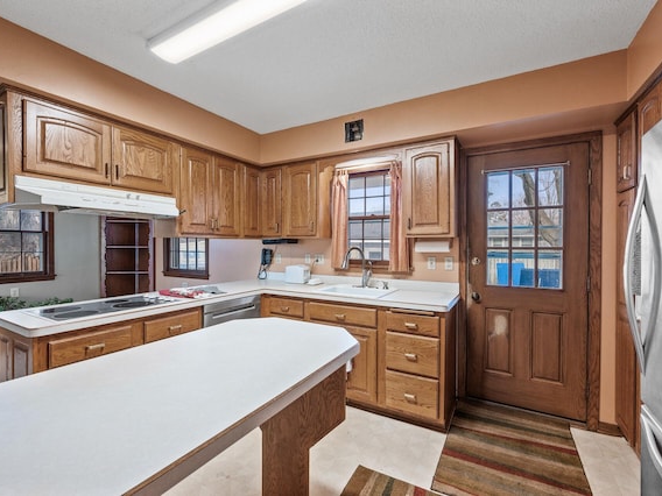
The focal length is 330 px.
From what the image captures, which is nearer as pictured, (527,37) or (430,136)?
(527,37)

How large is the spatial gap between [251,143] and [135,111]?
1.16 metres

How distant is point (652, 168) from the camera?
1162 millimetres

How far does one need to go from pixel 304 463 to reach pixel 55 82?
8.31ft

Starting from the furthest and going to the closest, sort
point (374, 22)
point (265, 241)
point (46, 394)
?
point (265, 241)
point (374, 22)
point (46, 394)

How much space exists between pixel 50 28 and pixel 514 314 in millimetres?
3609

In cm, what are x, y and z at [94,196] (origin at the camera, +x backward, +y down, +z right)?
(-219, -34, -154)

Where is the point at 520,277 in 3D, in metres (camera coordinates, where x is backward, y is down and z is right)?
(-2.60, 0.24, 1.51)

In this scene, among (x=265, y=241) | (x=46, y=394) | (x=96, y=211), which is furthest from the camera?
(x=265, y=241)

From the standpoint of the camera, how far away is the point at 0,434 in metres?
0.69

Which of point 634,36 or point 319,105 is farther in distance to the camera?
point 319,105

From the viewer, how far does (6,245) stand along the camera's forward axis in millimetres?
4382

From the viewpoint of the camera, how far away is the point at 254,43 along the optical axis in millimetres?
2014

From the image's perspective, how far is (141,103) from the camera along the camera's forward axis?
8.20 ft

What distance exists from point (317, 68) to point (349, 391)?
2433 millimetres

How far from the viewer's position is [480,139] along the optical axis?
2.62m

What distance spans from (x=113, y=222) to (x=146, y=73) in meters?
3.74

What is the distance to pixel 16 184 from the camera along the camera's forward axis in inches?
76.3

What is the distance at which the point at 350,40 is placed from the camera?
6.44 ft

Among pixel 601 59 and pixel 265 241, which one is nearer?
pixel 601 59

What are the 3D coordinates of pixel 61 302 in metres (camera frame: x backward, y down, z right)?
(-4.70, 0.75, -3.75)

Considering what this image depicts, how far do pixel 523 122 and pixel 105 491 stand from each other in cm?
276

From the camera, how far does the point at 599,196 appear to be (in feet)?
7.70
